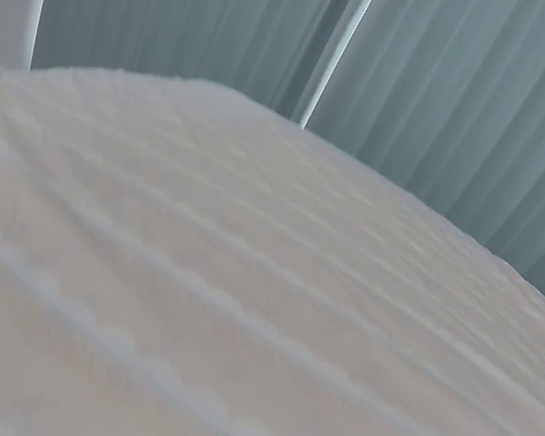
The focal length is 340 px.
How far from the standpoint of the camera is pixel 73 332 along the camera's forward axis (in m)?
0.15

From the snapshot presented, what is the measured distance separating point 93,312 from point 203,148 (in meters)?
0.36

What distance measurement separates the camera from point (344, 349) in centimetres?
23.8

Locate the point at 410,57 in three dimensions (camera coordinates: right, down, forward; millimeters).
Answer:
(489, -596, 1213)

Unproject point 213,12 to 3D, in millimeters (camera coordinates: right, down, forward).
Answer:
(-228, -859, 1381)

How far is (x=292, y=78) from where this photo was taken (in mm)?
1363

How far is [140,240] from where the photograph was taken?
245mm

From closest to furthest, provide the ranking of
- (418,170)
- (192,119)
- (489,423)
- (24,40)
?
(489,423), (192,119), (418,170), (24,40)

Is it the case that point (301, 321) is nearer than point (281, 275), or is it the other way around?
point (301, 321)

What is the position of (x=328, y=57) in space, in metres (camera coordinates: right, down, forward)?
(0.210, -0.609, 1.302)

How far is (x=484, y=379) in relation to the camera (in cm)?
30.1

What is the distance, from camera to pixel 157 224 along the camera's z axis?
27.3 cm

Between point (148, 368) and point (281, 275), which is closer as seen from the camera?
point (148, 368)

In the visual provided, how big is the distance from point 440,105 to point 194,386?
4.404 ft

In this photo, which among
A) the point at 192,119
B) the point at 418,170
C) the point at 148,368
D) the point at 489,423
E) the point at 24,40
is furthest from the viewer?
the point at 24,40

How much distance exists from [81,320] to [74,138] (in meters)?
0.27

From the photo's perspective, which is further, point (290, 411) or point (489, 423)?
point (489, 423)

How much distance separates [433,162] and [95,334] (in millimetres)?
1346

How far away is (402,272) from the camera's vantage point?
43.3 cm

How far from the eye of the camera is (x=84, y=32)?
1596 millimetres

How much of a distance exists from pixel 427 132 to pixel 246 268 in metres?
1.21

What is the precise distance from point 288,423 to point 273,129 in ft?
2.55

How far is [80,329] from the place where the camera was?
0.511ft
